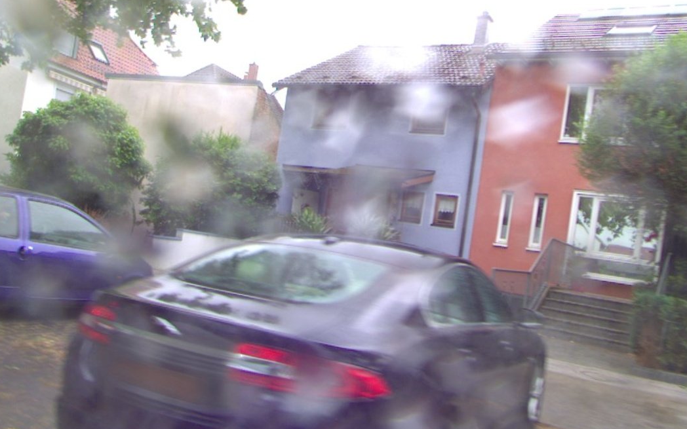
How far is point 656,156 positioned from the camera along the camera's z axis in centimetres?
997

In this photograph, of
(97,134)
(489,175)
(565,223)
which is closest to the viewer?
(565,223)

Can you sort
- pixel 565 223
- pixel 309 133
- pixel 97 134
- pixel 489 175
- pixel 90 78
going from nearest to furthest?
pixel 565 223 → pixel 489 175 → pixel 97 134 → pixel 309 133 → pixel 90 78

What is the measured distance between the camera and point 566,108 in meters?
16.9

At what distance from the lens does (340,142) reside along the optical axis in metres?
20.2

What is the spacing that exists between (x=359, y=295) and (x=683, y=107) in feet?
29.1

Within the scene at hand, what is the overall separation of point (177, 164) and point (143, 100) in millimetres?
6397

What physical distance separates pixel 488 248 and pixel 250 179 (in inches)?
291

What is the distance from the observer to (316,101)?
20910 millimetres

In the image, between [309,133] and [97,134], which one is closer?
[97,134]

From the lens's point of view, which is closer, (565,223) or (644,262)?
(644,262)

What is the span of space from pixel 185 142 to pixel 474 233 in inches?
370

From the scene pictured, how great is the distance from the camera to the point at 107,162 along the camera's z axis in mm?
19692

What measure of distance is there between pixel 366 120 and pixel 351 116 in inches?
22.4

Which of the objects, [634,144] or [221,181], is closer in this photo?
[634,144]

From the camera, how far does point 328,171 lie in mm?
20339

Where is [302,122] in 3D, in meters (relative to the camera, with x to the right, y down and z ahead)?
(-1.33, -2.87, 21.03)

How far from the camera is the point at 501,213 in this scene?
17438 millimetres

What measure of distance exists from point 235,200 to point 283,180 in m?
2.64

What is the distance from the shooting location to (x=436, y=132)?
18.7 m

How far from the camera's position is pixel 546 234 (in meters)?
16.7

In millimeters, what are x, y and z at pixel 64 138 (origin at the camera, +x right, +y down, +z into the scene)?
(-8221, -2162, 19070)

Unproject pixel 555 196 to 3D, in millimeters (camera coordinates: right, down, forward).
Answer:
(5462, -461, 16700)
